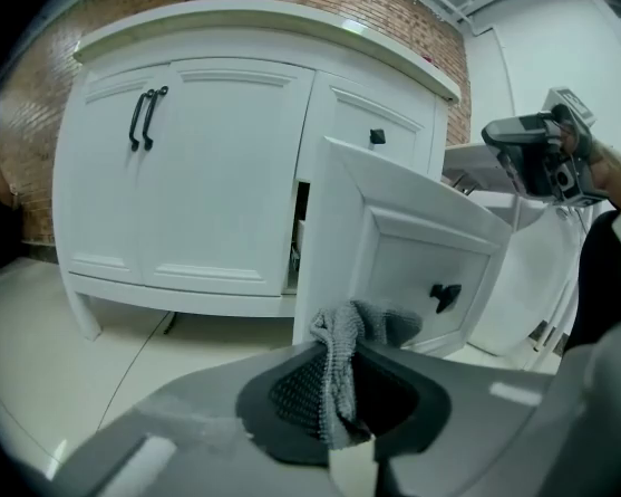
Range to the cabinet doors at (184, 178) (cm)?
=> approximately 25.2 cm
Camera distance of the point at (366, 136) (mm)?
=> approximately 284 mm
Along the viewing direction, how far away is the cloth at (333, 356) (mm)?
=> approximately 84 mm
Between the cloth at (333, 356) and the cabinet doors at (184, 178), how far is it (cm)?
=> approximately 34.0 cm
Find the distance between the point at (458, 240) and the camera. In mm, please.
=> approximately 128 mm
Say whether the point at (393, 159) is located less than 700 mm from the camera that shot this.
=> yes
